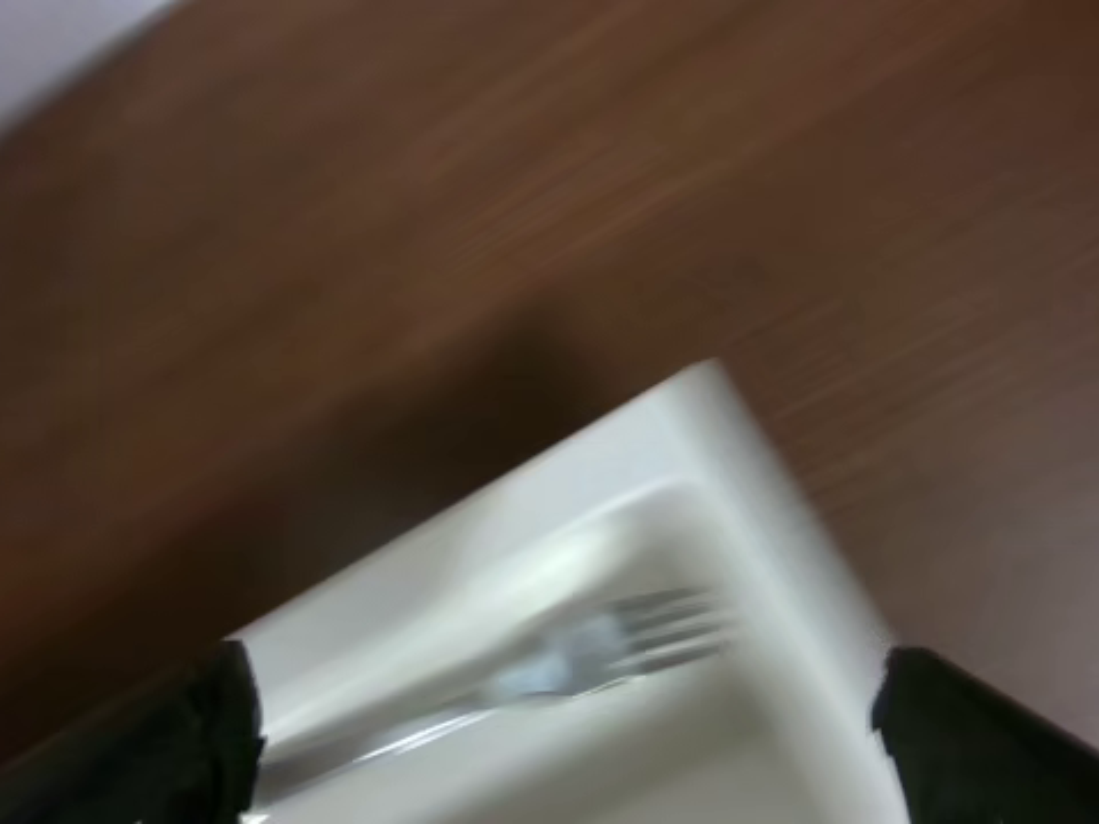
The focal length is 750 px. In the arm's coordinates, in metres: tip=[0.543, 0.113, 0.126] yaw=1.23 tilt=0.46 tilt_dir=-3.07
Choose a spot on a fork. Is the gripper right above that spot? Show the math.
Fork: at (651, 632)
Going straight down, the gripper lands at: (650, 527)
Gap right in the picture ≈ 0.001 m
Gap up in the picture ≈ -0.033 m
Picture right, in the arm's axes = (cos(yaw), sin(yaw)) = (cos(1.23), sin(1.23)) = (0.334, 0.942)
Picture up, in the arm's axes = (-sin(yaw), cos(yaw)) = (-0.942, 0.334)
Move = gap right × picture right + gap up × picture up = 0.001 × (0.334, 0.942) + (-0.033) × (-0.942, 0.334) = (0.031, -0.010) m
Goal = tip + move = (0.543, 0.113) + (0.031, -0.010) = (0.574, 0.103) m
Distance to move = √(0.031² + (-0.010)²) = 0.033 m
Lined up (within 0.02 m)? 0.033 ≥ 0.02, so no
